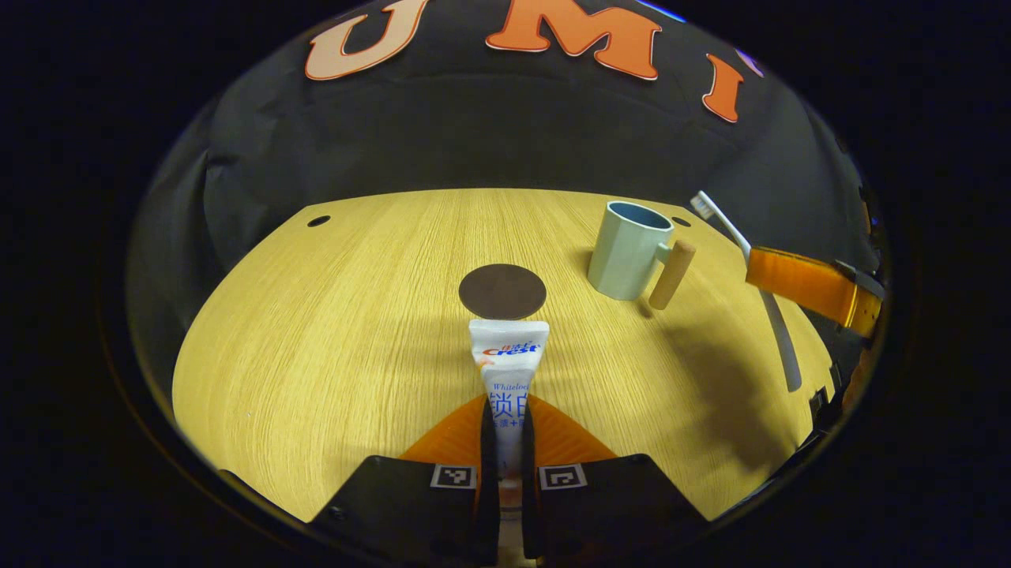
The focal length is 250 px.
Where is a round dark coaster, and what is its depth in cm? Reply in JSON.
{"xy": [501, 290], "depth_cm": 25.6}
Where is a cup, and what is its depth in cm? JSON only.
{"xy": [628, 251], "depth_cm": 22.2}
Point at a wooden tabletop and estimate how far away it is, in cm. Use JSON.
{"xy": [331, 331], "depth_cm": 19.5}
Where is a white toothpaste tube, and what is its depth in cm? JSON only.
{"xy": [507, 355], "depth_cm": 14.5}
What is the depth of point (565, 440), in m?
0.092
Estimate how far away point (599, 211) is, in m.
0.469
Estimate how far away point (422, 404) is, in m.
0.155
